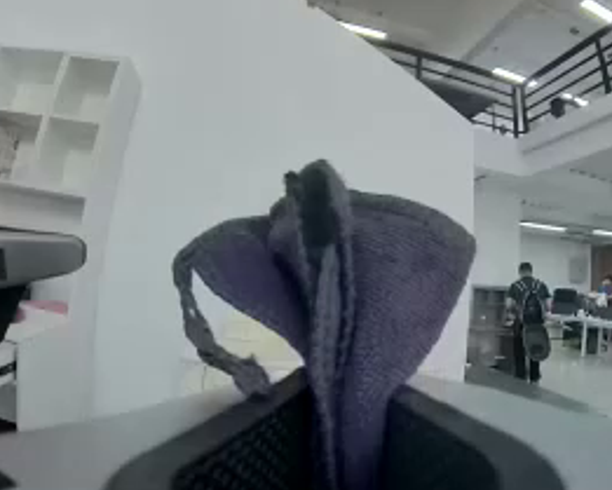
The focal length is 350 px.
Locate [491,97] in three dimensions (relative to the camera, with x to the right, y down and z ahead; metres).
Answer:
(2.386, -1.873, 3.884)

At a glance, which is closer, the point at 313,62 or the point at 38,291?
the point at 38,291

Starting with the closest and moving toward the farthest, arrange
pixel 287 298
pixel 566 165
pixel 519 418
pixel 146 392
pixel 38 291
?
pixel 519 418 → pixel 287 298 → pixel 38 291 → pixel 146 392 → pixel 566 165

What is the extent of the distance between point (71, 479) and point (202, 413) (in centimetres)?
3.4

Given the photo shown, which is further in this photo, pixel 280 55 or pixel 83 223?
pixel 280 55

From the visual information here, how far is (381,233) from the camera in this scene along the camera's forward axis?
0.095 m

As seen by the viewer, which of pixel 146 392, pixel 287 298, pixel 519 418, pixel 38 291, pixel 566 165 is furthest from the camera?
pixel 566 165

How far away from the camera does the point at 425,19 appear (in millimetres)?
5549

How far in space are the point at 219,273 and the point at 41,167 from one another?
5.434 feet

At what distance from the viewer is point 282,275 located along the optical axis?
10.2cm

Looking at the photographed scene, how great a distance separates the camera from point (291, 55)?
1719 mm

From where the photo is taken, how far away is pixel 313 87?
68.11 inches

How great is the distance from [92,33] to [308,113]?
1.261m

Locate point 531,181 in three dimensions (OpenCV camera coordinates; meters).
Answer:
(3.049, -0.798, 4.140)

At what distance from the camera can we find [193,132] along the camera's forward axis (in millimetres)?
1630

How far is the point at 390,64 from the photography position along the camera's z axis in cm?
182.2

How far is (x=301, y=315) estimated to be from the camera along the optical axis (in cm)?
10.0

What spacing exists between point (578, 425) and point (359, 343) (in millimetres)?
57

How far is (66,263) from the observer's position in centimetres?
20.2

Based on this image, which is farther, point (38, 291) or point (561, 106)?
point (561, 106)

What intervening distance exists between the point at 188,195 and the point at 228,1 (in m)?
1.124

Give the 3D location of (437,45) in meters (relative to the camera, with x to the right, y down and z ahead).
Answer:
(2.525, -3.846, 5.820)

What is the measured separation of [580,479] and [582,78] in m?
4.523
